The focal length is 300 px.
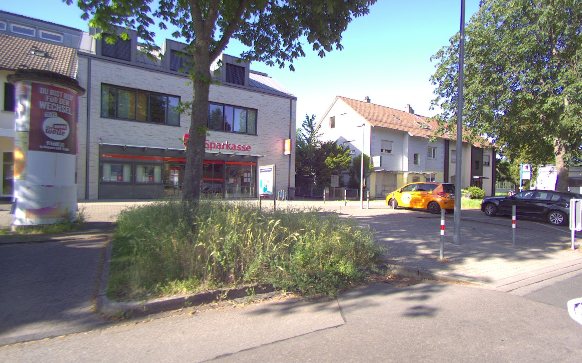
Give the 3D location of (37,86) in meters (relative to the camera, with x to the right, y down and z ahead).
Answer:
(-6.59, -2.39, 7.67)

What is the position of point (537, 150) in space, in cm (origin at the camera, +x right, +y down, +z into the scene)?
(1882, -248, 2298)

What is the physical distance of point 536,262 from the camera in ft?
20.0

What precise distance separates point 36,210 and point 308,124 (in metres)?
21.9

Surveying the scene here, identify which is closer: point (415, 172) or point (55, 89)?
point (55, 89)

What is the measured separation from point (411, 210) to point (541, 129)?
38.9ft

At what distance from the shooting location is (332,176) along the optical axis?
25649 mm

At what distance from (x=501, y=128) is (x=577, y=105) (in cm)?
486

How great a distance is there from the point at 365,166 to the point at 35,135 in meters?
23.7

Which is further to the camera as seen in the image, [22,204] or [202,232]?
[22,204]

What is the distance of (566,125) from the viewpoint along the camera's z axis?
1477 cm

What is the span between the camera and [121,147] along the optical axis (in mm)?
16724

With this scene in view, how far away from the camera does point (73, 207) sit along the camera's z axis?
875cm

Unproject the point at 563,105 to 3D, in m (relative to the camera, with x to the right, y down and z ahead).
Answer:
(11.93, -3.31, 13.16)

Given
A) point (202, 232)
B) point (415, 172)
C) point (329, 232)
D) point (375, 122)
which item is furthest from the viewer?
point (415, 172)

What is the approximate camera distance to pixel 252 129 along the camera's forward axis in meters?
21.6

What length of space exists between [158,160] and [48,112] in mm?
10161

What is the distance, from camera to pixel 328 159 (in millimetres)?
24329

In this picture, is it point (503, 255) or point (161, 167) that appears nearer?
point (503, 255)

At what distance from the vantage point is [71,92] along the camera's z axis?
27.5 feet

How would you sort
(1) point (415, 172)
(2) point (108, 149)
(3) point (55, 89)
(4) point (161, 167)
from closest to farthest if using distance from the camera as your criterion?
1. (3) point (55, 89)
2. (2) point (108, 149)
3. (4) point (161, 167)
4. (1) point (415, 172)

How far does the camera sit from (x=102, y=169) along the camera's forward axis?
16.4 meters

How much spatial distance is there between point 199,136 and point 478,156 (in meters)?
39.5
